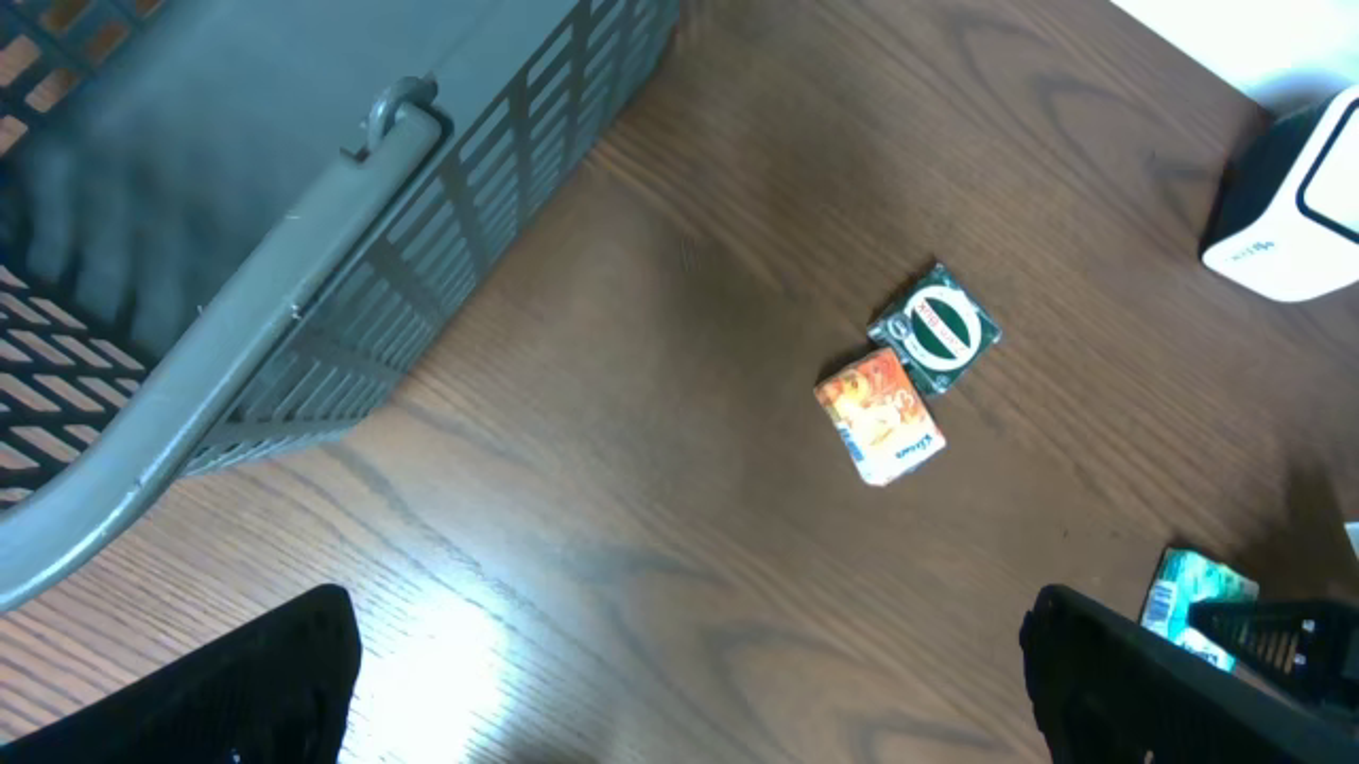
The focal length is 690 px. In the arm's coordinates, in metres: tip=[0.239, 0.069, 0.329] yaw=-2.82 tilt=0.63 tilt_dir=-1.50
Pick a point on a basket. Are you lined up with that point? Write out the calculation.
Basket: pixel (134, 406)
Spot straight below the gripper: (586, 516)
Offset right in the picture ≈ -0.113 m
Offset up in the picture ≈ 0.037 m
Picture right, in the arm's axes = (cos(yaw), sin(yaw)) = (cos(-2.82), sin(-2.82)) = (-0.949, -0.316)
Picture up, in the arm's axes = (-sin(yaw), cos(yaw)) = (0.316, -0.949)
Move = offset right × picture right + offset up × picture up = -0.113 × (-0.949, -0.316) + 0.037 × (0.316, -0.949) = (0.119, 0.001) m
Goal = tip + move = (0.239, 0.069) + (0.119, 0.001) = (0.358, 0.070) m
Distance to move = √(0.119² + 0.001²) = 0.119 m
Lined up (within 0.02 m)? 0.119 ≥ 0.02, so no
